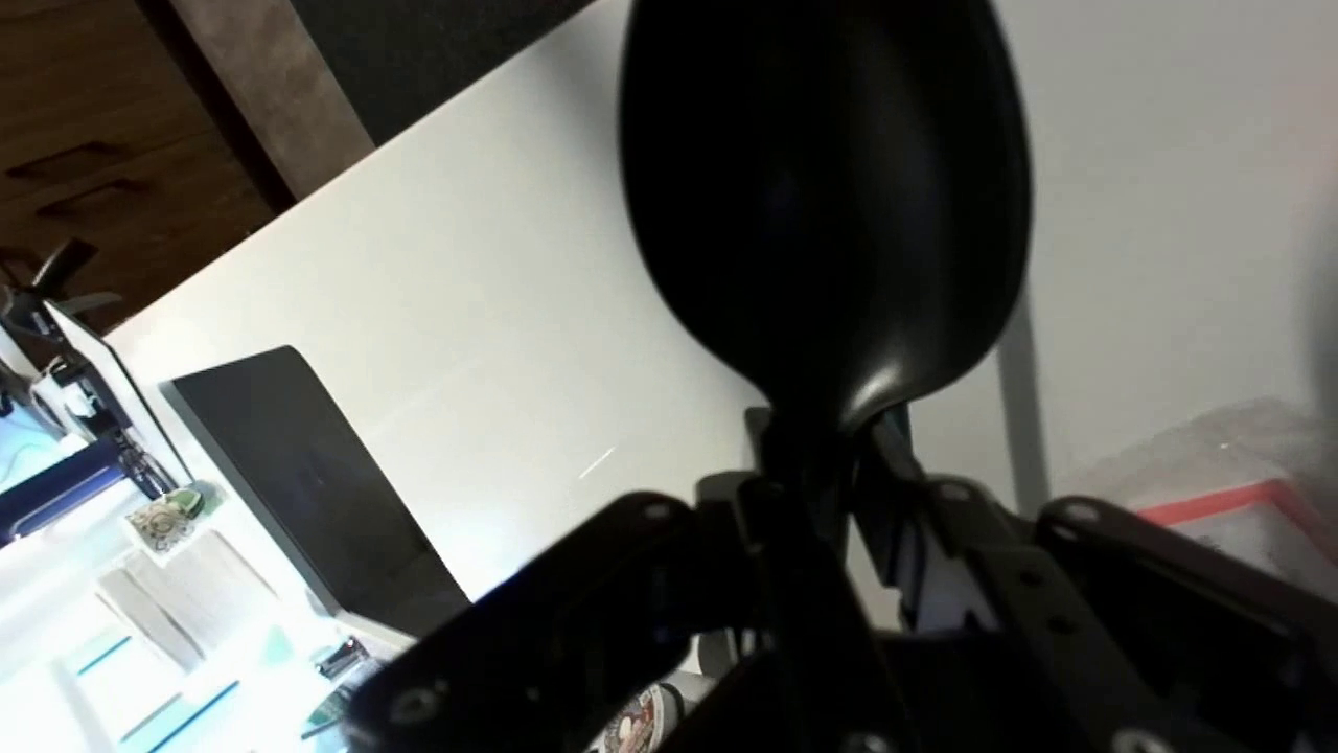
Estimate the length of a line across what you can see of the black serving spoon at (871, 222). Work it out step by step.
Real size ~ 7.3 cm
Edges: (631, 222), (1029, 222)
Apparent size = 1029 - 631 = 398 px
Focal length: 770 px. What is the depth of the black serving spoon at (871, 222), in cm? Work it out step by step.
Depth = focal length * real size / apparent size = 770 * 7.3 / 398 = 14.1 cm
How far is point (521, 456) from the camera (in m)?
0.48
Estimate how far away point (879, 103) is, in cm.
13.3
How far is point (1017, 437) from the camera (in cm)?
24.6
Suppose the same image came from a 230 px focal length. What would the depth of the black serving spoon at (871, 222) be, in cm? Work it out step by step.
Depth = focal length * real size / apparent size = 230 * 7.3 / 398 = 4.2 cm
